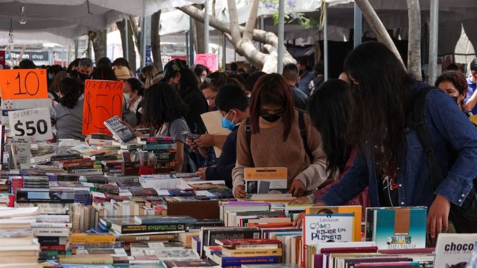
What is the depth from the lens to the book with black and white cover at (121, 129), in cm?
694.9
